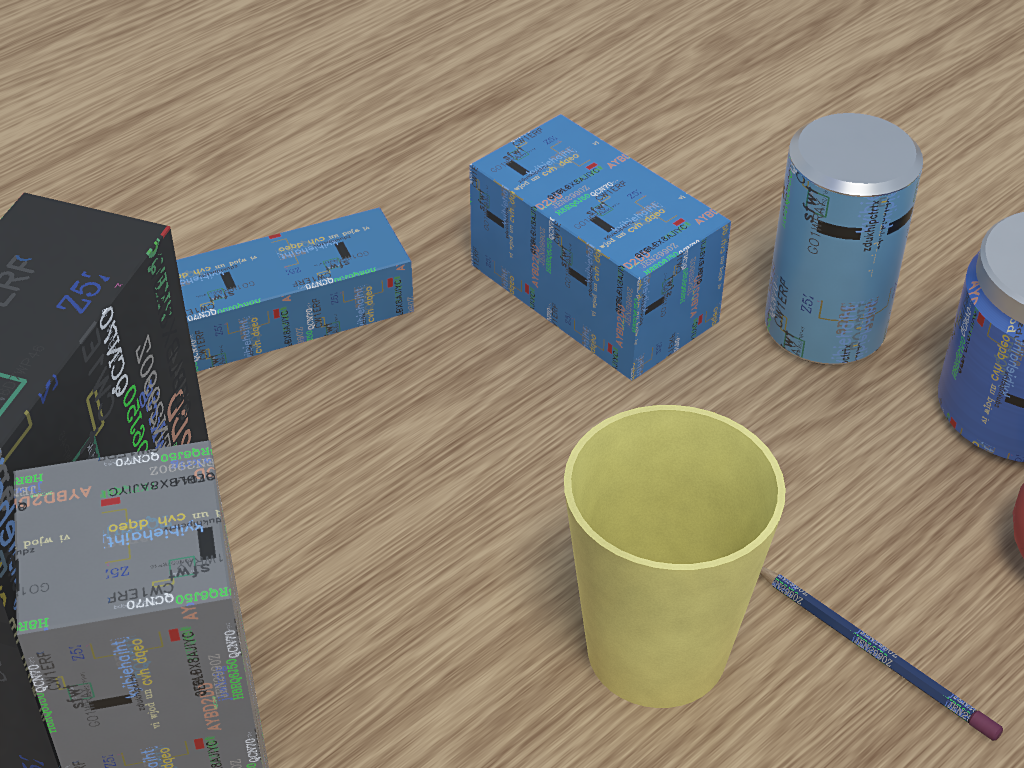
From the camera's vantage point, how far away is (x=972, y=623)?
784 millimetres

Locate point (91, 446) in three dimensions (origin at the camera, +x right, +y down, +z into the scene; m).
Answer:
(-0.160, 0.024, 0.646)

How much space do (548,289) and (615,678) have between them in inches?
9.77

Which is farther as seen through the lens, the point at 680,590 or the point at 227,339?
the point at 227,339

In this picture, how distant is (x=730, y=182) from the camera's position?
1017 millimetres

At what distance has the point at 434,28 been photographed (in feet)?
3.721

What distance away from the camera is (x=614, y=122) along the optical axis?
41.72 inches

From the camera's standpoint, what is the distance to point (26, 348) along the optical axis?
0.616 m

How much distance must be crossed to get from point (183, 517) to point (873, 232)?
416mm

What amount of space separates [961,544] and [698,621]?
188 mm

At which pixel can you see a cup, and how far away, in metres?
[671,515], 0.760 metres

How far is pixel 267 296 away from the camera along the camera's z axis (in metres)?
0.887

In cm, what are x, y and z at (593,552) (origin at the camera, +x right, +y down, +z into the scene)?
(3.3, 6.8, 68.0)

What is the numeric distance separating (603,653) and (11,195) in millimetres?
489

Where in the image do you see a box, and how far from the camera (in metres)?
[598, 244], 0.864 metres

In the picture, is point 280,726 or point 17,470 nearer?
point 17,470

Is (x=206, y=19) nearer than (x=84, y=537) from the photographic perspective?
No

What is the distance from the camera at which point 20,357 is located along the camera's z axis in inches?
24.13

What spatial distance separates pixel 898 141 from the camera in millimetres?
844
